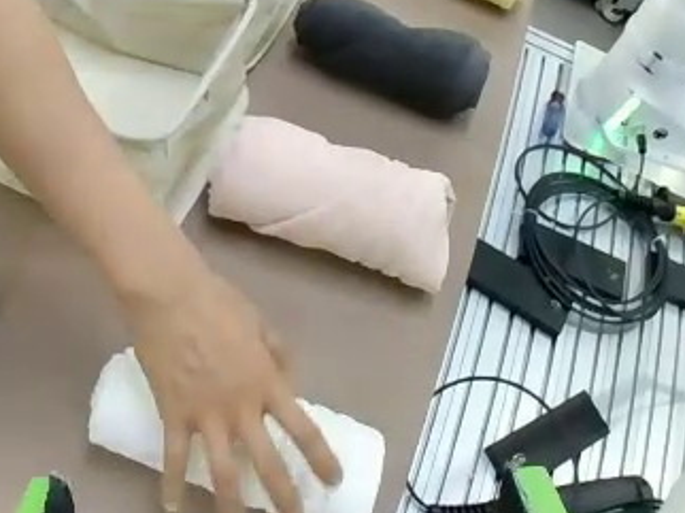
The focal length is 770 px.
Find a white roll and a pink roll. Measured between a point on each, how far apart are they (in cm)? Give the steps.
White roll: pixel (126, 424), depth ≈ 54.2 cm
Pink roll: pixel (358, 205), depth ≈ 64.7 cm
Offset across the image ≈ 24.4 cm
Depth offset = 64.7 - 54.2 = 10.5 cm
Straight-line distance = sqrt(offset across the image^2 + depth offset^2) = sqrt(24.4^2 + 10.5^2) = 26.6 cm
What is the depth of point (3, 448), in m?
0.572
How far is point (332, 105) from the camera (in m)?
0.796
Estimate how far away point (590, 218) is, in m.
0.970
